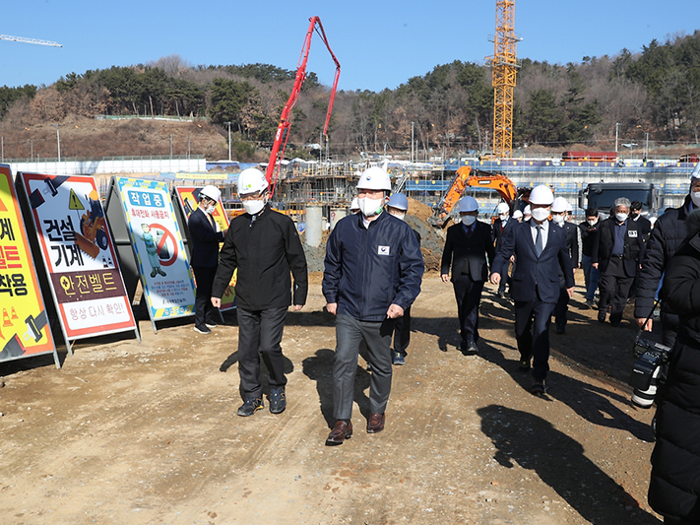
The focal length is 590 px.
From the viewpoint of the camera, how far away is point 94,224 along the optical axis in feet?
25.2

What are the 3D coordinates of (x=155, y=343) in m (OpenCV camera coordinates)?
(-2.58, 1.07, 7.82)

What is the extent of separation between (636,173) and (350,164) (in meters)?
26.3

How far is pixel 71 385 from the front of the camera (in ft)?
20.1

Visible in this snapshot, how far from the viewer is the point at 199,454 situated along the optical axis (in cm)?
452

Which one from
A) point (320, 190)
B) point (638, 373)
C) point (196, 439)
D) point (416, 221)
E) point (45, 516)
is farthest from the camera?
point (320, 190)

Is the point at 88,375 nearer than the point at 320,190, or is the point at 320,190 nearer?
the point at 88,375

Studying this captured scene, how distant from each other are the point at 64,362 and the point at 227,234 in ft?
9.60

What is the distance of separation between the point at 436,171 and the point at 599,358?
56.2 meters

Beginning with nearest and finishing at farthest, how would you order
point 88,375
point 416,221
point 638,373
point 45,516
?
1. point 638,373
2. point 45,516
3. point 88,375
4. point 416,221

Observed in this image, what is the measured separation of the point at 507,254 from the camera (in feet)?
22.4

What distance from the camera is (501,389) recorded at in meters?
6.29

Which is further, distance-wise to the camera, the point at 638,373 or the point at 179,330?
the point at 179,330

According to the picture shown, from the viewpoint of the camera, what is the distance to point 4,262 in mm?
6313

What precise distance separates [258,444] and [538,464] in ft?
7.14

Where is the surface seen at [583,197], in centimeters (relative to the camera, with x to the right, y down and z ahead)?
(636, -177, 1593)

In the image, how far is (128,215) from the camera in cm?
836

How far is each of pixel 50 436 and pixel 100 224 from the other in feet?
11.9

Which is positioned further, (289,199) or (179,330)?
(289,199)

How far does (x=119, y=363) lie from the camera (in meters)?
6.92

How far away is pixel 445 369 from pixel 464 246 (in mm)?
1775

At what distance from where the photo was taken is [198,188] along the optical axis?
33.3 ft

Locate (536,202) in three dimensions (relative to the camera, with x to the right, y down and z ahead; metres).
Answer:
(2.01, -0.65, 6.34)
